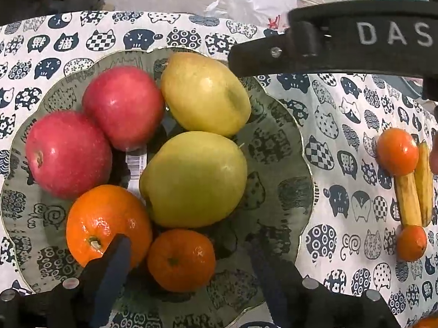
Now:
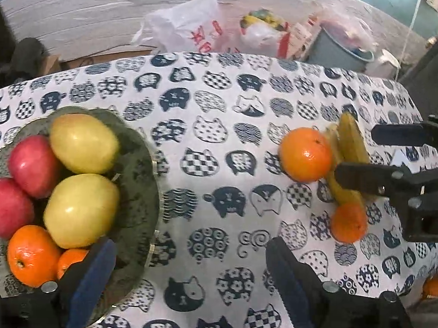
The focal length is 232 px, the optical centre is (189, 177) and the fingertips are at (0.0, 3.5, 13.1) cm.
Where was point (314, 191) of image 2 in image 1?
[388, 207]
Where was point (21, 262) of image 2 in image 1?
[97, 239]
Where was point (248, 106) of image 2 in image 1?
[349, 110]
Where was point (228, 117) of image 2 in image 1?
[337, 115]
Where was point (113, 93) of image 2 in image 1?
[223, 51]
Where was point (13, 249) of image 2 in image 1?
[82, 215]
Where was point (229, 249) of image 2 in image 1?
[336, 250]
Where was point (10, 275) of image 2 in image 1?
[53, 250]
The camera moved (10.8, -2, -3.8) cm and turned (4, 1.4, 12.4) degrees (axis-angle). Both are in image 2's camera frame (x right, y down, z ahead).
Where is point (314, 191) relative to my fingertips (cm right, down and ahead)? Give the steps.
Match in image 1: (388, 207)
Lens distortion: too large to triangulate
Depth ≈ 26.8 cm
Right of the camera ≈ 16.1 cm
Down from the camera ≈ 1.8 cm
From the fingertips = (right, down, depth) - fingertips = (16.1, 1.8, 26.8) - (0.0, 3.5, 13.1) = (16.1, -1.7, 13.7) cm
Between the fingers? no
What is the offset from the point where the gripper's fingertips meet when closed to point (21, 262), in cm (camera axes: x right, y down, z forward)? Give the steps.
Match in image 1: (97, 239)
Lens distortion: too large to triangulate
Depth ≈ 16.3 cm
Right of the camera ≈ -15.6 cm
Down from the camera ≈ 7.9 cm
From the fingertips = (right, down, depth) - fingertips = (-15.6, 7.9, 16.3) - (0.0, 3.5, 13.1) = (-15.6, 4.4, 3.2) cm
Between the fingers? no
